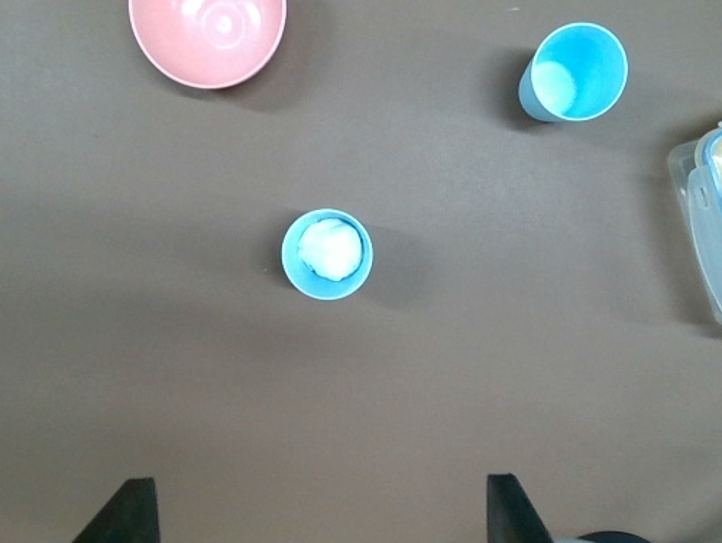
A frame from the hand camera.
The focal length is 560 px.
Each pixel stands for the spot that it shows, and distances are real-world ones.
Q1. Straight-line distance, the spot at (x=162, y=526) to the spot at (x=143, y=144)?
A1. 404 mm

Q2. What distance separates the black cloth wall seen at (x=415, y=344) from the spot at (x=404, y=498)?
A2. This photo doesn't show any black cloth wall.

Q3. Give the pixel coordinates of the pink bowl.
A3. (x=206, y=6)

